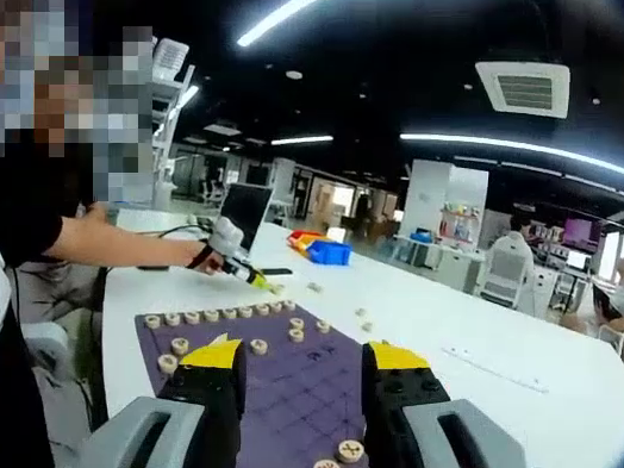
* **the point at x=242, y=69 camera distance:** 115 inches
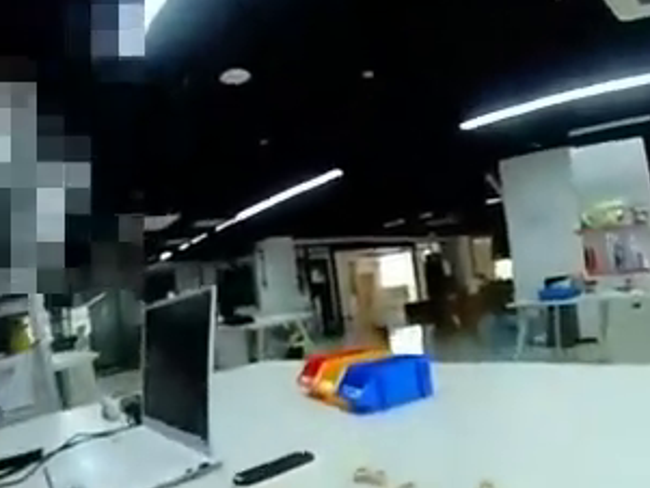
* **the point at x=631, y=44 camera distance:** 100 inches
